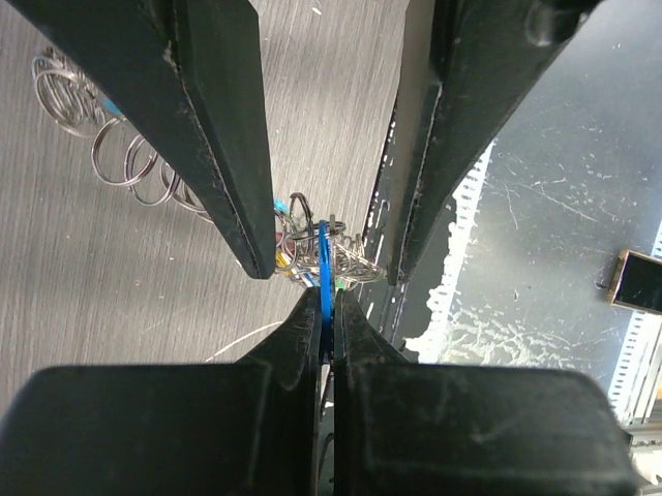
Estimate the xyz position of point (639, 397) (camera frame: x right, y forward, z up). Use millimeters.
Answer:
(493, 641, -236)

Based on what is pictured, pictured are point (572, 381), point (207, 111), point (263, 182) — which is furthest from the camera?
point (263, 182)

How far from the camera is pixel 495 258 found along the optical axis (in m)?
0.480

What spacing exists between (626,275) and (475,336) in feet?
0.837

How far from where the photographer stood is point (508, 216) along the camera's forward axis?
0.476m

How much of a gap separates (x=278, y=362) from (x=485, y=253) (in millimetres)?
436

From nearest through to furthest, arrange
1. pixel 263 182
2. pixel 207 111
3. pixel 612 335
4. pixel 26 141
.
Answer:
pixel 207 111 → pixel 263 182 → pixel 26 141 → pixel 612 335

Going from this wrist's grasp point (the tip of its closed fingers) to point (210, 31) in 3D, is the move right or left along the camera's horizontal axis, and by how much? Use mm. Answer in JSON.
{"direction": "left", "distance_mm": 18}

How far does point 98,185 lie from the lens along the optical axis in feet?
1.047

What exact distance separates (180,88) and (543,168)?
1.676 ft

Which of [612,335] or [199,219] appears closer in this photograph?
[199,219]

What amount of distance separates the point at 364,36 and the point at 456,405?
0.406m

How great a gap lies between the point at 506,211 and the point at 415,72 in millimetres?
450

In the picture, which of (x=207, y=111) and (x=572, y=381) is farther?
(x=207, y=111)

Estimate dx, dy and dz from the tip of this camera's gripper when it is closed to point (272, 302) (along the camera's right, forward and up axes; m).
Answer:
(-0.054, 0.239, -0.033)

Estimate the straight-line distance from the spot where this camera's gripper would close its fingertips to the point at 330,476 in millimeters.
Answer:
78

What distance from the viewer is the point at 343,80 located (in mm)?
377

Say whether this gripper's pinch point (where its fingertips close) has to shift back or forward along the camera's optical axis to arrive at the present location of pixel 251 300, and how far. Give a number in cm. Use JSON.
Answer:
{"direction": "forward", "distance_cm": 23.1}

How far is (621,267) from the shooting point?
55.5 cm

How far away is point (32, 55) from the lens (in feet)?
0.949

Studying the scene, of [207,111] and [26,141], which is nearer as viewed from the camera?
[207,111]

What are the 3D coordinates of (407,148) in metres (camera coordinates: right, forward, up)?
(0.014, 0.076, 0.019)

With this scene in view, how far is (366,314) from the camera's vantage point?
16.91 inches

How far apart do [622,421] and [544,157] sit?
0.458 meters

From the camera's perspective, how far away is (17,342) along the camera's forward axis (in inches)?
12.44

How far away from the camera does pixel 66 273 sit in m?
0.320

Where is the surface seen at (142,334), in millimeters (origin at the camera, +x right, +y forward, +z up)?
(-164, 350, -73)
